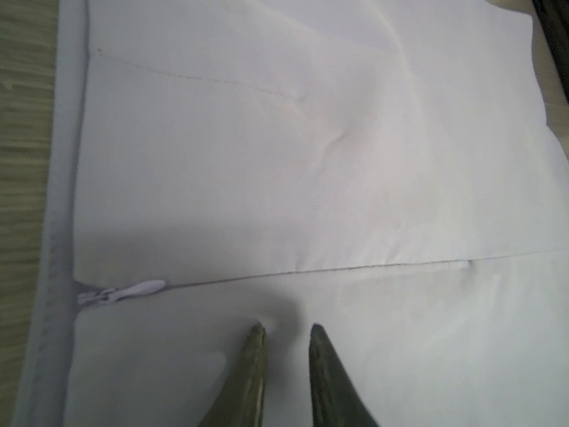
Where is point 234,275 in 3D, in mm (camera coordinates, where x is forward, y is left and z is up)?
(98, 20, -23)

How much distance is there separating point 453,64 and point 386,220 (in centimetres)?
14.2

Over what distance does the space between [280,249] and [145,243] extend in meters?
0.052

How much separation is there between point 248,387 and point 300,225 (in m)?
0.059

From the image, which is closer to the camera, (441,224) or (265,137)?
(265,137)

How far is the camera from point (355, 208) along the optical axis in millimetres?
116

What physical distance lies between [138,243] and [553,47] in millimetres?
519

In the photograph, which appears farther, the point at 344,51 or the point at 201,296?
the point at 344,51

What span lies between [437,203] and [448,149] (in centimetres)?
3.9

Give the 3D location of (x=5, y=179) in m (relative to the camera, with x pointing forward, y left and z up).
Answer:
(0.076, 0.089, 0.010)

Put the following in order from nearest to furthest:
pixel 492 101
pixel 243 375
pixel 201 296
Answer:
pixel 243 375 → pixel 201 296 → pixel 492 101

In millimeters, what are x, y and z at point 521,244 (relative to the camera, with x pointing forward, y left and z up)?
(168, -167, -20)

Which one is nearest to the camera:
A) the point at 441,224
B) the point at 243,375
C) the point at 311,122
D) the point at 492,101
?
the point at 243,375

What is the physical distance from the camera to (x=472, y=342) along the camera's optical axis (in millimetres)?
131

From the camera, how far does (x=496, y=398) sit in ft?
0.430

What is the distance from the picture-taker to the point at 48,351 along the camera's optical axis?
2.96 inches

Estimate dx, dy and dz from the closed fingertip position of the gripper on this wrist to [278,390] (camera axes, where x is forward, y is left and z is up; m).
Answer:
(0.005, 0.002, -0.020)

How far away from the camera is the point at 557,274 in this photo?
183 mm

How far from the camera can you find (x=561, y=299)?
0.587ft

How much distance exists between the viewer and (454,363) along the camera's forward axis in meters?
0.124

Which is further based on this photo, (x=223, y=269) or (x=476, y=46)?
(x=476, y=46)

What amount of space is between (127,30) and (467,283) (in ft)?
0.670

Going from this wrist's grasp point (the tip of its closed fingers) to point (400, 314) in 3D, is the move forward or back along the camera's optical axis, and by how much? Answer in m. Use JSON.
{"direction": "forward", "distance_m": 0.021}

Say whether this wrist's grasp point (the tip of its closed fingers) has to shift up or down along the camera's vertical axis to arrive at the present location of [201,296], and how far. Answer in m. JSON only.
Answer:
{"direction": "up", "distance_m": 0.018}

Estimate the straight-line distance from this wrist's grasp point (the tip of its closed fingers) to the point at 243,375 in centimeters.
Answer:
2.9

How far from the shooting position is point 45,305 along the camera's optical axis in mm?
76

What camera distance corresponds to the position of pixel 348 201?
0.115 m
